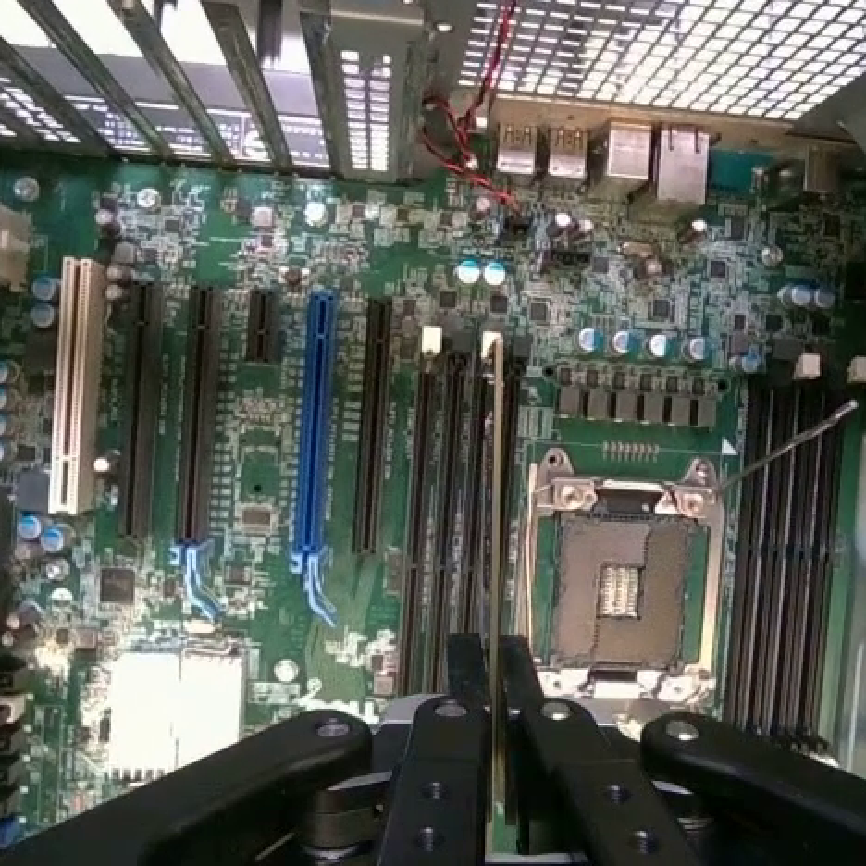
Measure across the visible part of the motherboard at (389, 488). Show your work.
True size: about 30.9 cm
Opposite edges: (1, 492), (848, 485)
Size in the image = sqrt((848 - 1)^2 + (492 - 485)^2) = 847 px
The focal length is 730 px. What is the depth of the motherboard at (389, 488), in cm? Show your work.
Depth = focal length * true size / size in the image = 730 * 30.9 / 847 = 26.6 cm
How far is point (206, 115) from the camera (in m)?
0.21
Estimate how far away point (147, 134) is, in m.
0.23
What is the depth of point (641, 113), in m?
0.23
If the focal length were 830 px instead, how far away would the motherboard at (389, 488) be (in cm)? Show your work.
Depth = focal length * true size / size in the image = 830 * 30.9 / 847 = 30.3 cm
